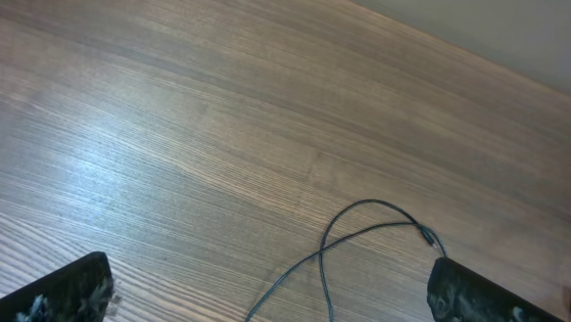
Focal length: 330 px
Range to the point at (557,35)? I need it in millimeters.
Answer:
Close to 522 millimeters.
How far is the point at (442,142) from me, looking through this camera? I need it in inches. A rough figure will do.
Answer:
The camera is 20 inches from the point at (442,142).
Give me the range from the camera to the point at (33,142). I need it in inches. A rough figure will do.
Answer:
Its depth is about 16 inches.
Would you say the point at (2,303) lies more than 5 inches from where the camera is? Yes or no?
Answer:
no
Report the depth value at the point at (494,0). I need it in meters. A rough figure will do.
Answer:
Its depth is about 0.50 meters.
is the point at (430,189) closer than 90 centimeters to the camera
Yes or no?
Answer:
yes
